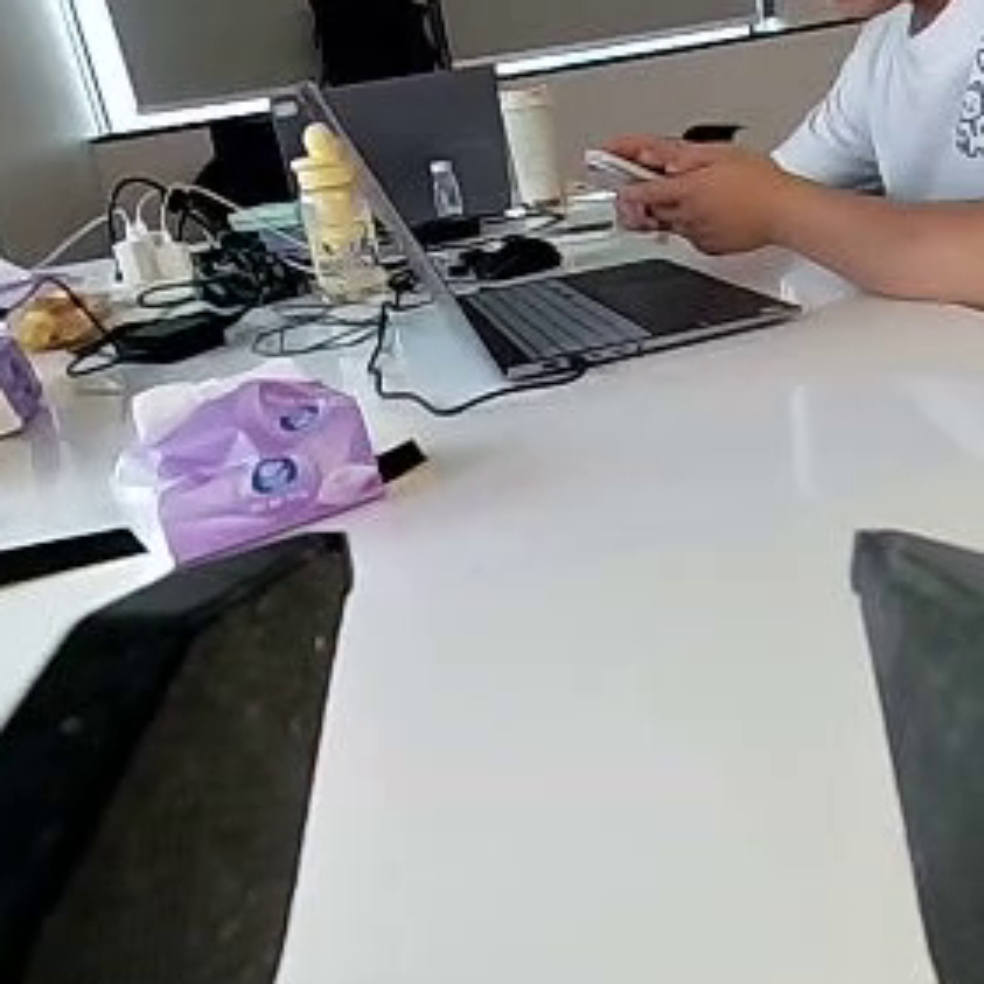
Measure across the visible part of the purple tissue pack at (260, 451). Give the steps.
Actual size ≈ 11.0 cm
Opposite edges: (145, 490), (361, 418)
Size in the image = √((361 − 145)² + (490 − 418)²) = 228 px
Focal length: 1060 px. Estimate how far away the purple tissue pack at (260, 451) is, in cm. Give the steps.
Depth = focal length × actual size ÷ size in the image = 1060 × 11.0 ÷ 228 = 51.1 cm
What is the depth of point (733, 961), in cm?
25.0
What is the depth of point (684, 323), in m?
0.807
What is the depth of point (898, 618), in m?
0.091
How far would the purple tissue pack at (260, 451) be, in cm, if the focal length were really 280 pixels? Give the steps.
Depth = focal length × actual size ÷ size in the image = 280 × 11.0 ÷ 228 = 13.5 cm
